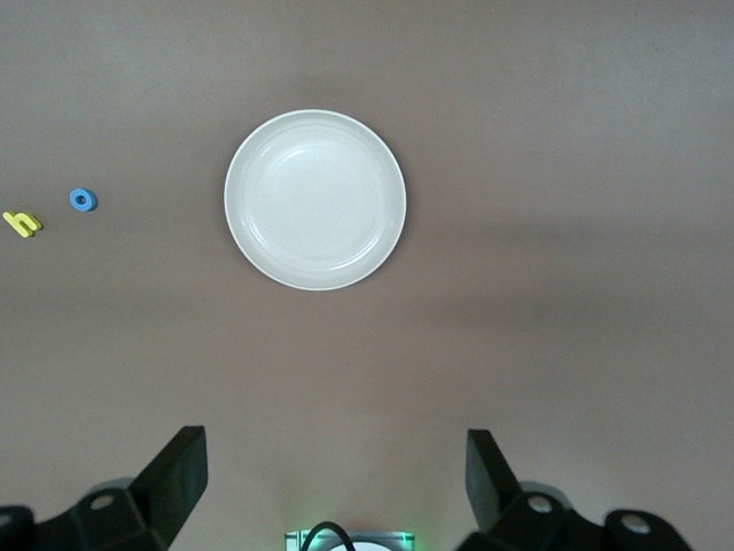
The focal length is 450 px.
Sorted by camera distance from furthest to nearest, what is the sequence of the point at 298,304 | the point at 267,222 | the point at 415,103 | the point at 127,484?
the point at 298,304 > the point at 267,222 > the point at 415,103 > the point at 127,484

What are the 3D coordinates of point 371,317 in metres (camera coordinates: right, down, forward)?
(0.001, 0.050, 0.557)

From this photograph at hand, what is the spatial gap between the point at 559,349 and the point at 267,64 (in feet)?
1.600

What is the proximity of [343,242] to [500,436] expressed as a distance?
352 mm

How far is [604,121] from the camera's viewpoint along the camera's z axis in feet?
1.597

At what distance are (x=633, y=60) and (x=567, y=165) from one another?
4.86 inches

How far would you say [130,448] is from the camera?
0.614m

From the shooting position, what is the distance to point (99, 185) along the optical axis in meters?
0.500

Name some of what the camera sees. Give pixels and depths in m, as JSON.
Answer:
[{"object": "beige plate", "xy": [315, 199], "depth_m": 0.505}]

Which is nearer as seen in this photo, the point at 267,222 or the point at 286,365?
the point at 267,222

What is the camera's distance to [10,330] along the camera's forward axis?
555mm

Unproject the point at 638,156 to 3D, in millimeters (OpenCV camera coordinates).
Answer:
(305, -137, 499)

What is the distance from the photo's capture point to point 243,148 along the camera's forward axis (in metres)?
0.467

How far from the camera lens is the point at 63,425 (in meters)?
0.601

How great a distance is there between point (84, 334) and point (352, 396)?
13.87 inches

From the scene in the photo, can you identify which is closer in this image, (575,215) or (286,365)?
(575,215)

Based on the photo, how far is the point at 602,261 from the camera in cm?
53.8

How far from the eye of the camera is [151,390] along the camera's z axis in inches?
23.07
